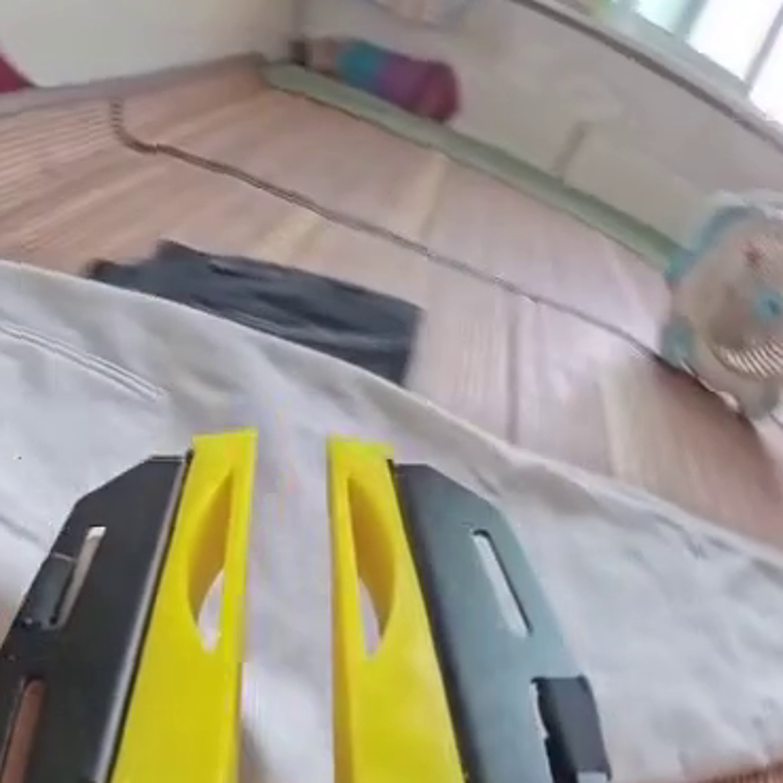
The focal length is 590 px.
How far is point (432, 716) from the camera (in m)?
0.07
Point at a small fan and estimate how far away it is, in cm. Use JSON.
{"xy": [754, 314], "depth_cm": 79.2}
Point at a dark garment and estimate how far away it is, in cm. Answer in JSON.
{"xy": [367, 329], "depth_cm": 55.0}
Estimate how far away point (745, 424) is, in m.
0.84
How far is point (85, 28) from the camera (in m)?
0.77
